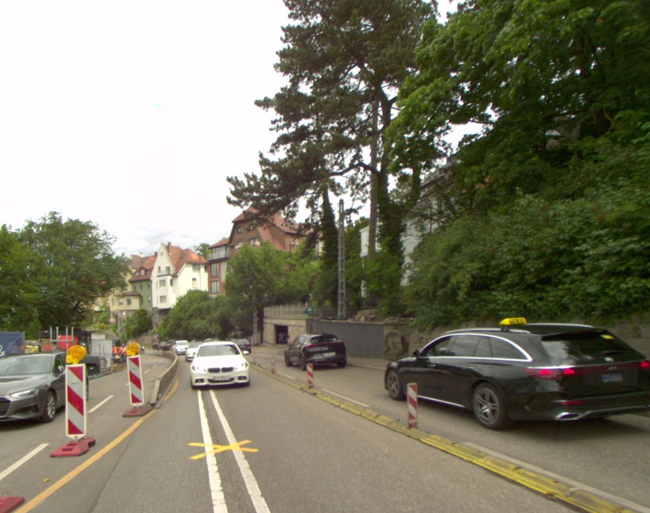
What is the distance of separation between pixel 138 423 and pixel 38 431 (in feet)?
6.44

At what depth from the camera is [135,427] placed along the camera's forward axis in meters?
7.50

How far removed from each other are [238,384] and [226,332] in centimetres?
4946

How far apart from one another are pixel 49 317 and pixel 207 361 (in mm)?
25298

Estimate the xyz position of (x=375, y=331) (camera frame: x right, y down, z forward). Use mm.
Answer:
(2139, 3387, 19133)

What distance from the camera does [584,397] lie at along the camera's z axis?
16.8 ft

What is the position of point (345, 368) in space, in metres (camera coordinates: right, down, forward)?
(0.73, 4.42, 16.48)

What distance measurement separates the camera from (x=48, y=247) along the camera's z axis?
3189 cm

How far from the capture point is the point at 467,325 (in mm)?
13379

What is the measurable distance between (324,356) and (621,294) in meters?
9.31

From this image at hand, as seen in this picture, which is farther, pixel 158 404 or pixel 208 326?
pixel 208 326

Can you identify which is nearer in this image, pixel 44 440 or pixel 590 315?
pixel 44 440

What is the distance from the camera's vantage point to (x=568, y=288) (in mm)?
10188

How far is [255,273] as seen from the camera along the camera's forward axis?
5005 cm

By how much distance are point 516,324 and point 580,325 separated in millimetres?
1707

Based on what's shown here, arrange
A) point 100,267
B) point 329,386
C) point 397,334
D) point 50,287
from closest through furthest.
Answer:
1. point 329,386
2. point 397,334
3. point 50,287
4. point 100,267

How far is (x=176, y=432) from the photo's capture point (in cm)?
688

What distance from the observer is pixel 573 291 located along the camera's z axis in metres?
10.3

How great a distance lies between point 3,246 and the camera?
19.1m

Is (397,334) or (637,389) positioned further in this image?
(397,334)

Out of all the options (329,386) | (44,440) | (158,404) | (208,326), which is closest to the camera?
(44,440)

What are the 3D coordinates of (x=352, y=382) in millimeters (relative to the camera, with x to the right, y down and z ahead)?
(808, 3980, 13134)

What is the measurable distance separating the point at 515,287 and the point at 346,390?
486 centimetres
